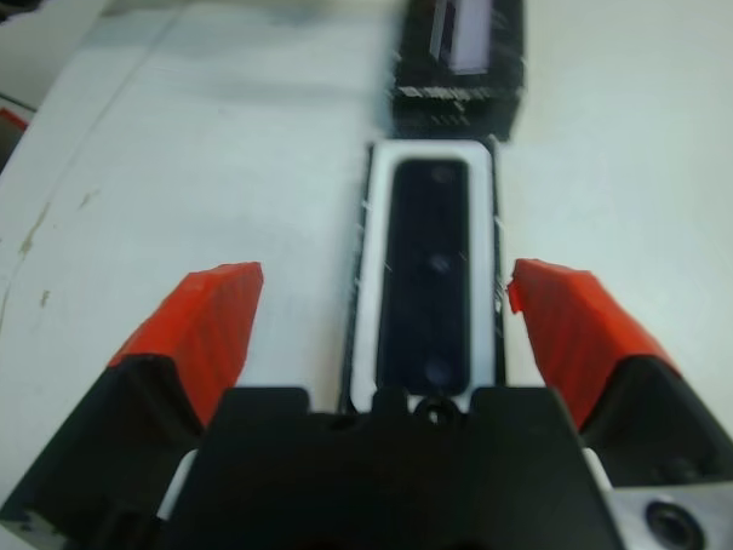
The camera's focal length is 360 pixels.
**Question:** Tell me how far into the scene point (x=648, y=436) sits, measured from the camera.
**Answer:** 6.4 cm

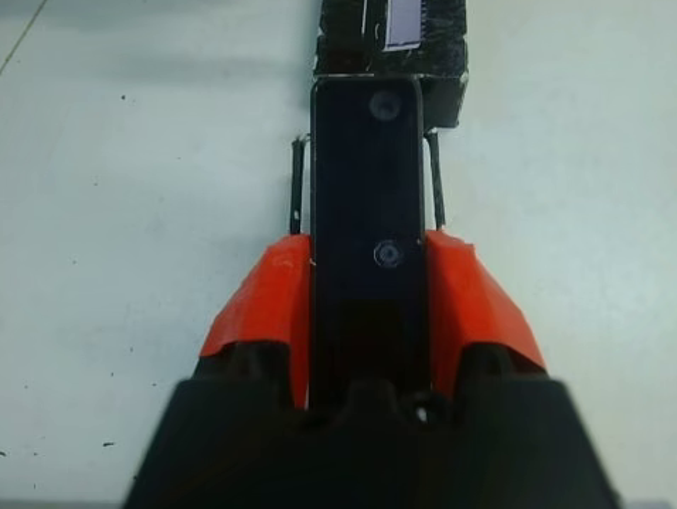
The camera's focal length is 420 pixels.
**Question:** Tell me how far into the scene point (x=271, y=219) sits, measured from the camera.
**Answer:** 16.0 cm

